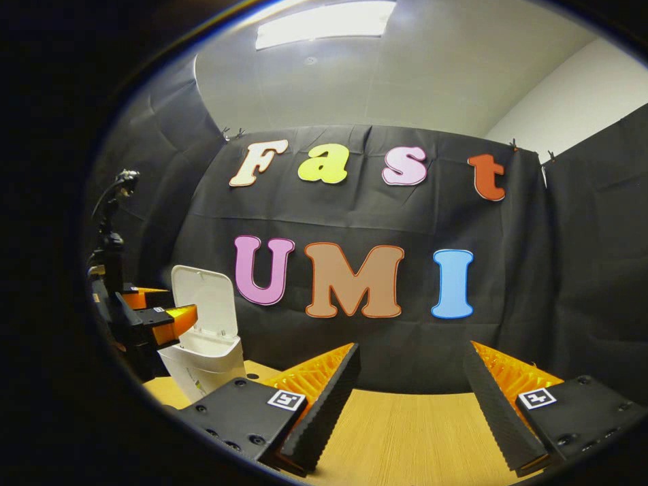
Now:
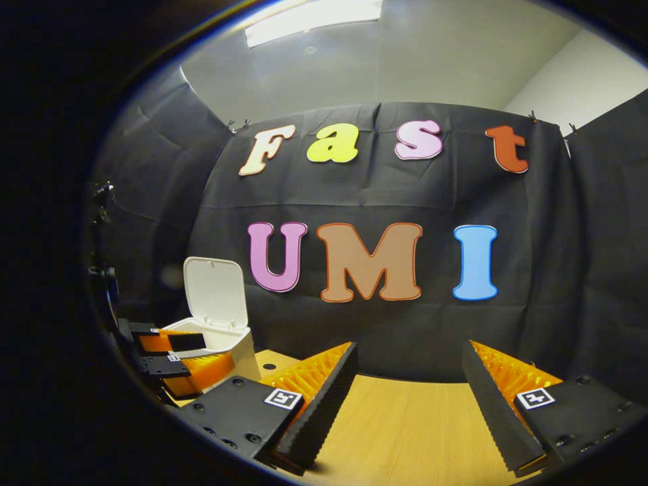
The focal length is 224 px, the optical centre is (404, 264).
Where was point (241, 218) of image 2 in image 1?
[228, 229]
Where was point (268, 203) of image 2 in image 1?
[257, 217]
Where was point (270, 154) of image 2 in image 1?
[262, 167]
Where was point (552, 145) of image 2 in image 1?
[529, 172]
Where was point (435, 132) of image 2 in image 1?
[420, 159]
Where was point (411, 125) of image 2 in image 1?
[399, 151]
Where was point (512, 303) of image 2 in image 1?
[487, 321]
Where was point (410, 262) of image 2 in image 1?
[392, 282]
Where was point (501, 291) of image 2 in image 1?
[477, 310]
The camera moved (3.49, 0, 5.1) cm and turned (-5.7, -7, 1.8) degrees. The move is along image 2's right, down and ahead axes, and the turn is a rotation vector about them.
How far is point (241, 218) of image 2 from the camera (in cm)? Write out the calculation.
Match in image 1: (228, 229)
Lens distortion: too large to triangulate
Depth ≈ 79.8 cm
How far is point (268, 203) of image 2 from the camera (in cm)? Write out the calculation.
Match in image 1: (257, 217)
Lens distortion: too large to triangulate
Depth ≈ 79.5 cm
